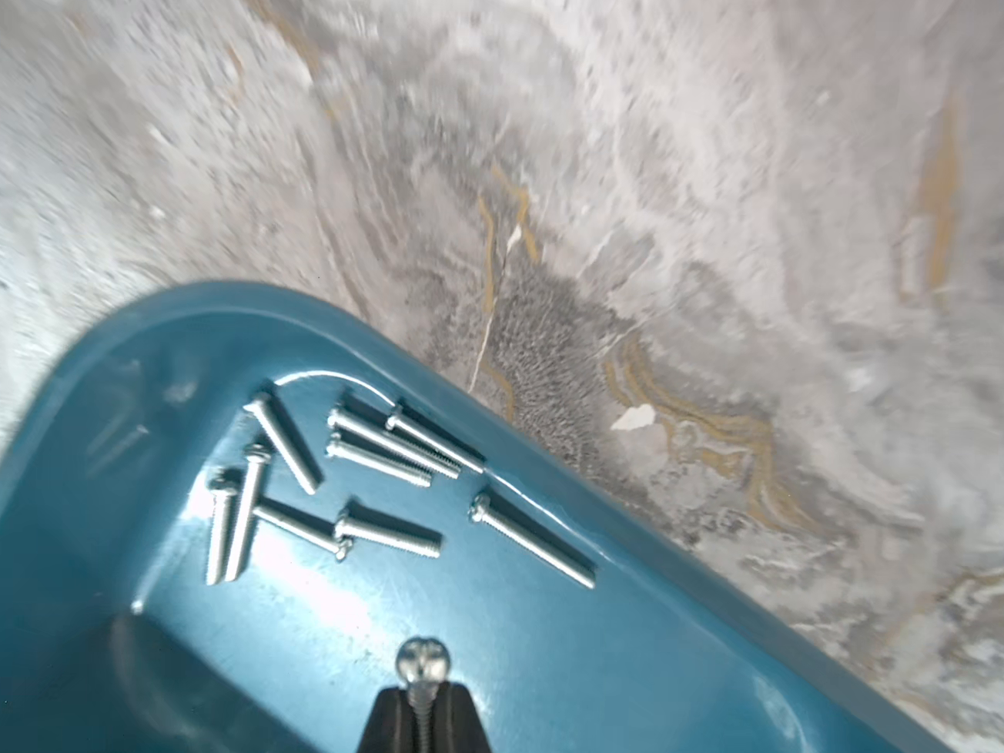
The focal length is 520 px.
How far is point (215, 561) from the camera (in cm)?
16.8
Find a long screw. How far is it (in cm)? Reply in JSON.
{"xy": [484, 515], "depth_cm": 16.2}
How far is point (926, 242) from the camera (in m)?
0.143
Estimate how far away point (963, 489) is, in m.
0.151
